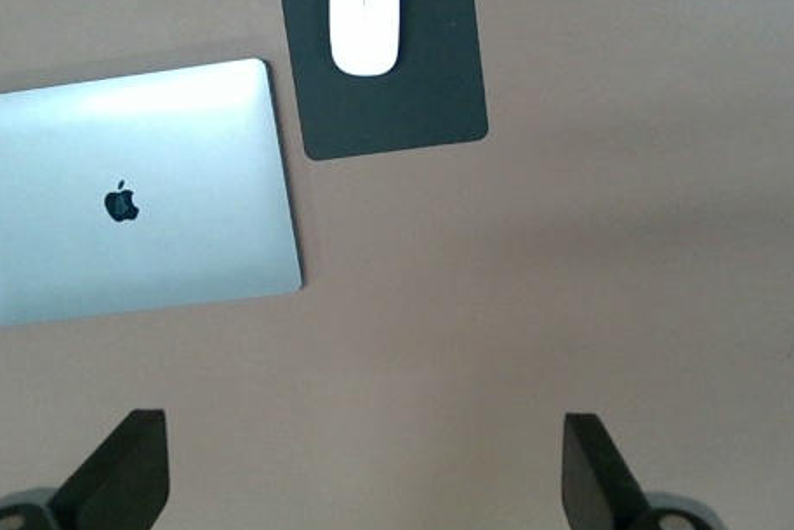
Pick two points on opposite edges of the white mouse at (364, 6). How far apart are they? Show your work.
True size: about 5.7 cm
Edge pixels: (329, 6), (398, 6)
Size in pixels = 398 - 329 = 69 px
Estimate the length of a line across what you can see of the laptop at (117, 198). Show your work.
True size: about 21.1 cm
Edge pixels: (101, 81), (133, 310)
Size in pixels = sqrt((133 - 101)^2 + (310 - 81)^2) = 231 px
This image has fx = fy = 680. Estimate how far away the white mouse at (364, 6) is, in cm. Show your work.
Distance = focal length * true size / size in pixels = 680 * 5.7 / 69 = 56.2 cm
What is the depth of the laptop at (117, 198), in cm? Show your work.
Distance = focal length * true size / size in pixels = 680 * 21.1 / 231 = 62.1 cm
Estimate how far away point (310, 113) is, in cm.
59.7
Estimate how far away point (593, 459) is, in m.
0.128
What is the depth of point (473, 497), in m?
0.663
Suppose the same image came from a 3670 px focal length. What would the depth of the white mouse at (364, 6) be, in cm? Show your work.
Distance = focal length * true size / size in pixels = 3670 * 5.7 / 69 = 303.2 cm
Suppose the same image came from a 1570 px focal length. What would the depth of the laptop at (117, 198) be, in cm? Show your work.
Distance = focal length * true size / size in pixels = 1570 * 21.1 / 231 = 143.4 cm
